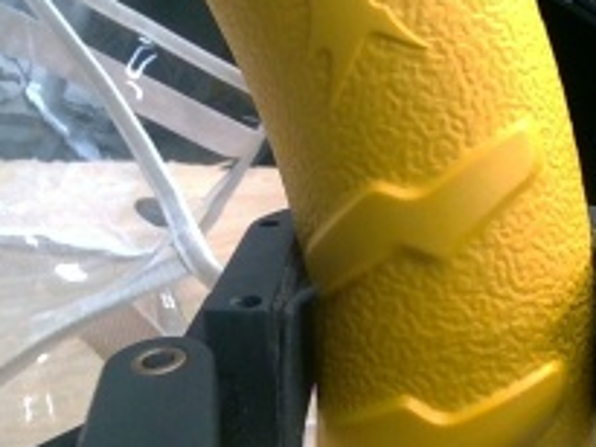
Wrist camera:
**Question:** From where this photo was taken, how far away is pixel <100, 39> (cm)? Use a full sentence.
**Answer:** Measured from the camera, pixel <100, 39> is 42.2cm away.

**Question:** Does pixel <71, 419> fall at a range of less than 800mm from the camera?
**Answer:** Yes.

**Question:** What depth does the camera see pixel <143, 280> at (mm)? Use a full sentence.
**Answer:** The range from the camera to pixel <143, 280> is 262mm.

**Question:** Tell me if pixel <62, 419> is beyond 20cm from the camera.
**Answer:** Yes.

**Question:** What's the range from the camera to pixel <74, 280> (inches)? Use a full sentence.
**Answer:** Pixel <74, 280> lies at roughly 19.2in from the camera.

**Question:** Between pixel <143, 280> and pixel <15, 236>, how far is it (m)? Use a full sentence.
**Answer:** The actual distance between pixel <15, 236> and pixel <143, 280> is close to 0.269m.

